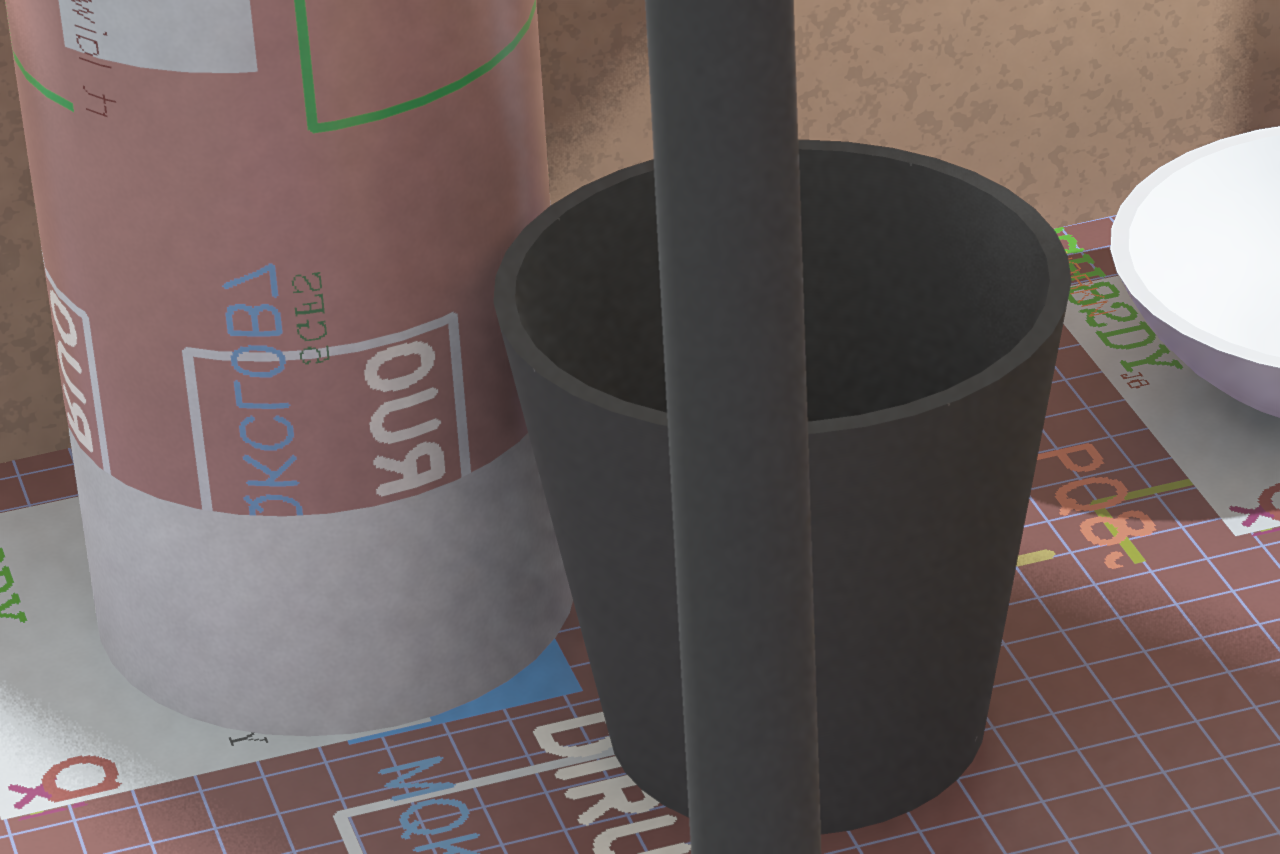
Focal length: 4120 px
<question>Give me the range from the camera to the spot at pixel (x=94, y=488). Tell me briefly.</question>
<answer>Looks like 0.619 m.</answer>
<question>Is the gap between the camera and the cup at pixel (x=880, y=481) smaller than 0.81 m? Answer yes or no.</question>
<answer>yes</answer>
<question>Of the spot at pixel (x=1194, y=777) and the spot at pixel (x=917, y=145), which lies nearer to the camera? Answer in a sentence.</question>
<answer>The spot at pixel (x=1194, y=777) is closer.</answer>
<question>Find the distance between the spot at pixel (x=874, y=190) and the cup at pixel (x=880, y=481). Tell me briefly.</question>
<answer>About 0.070 m apart.</answer>
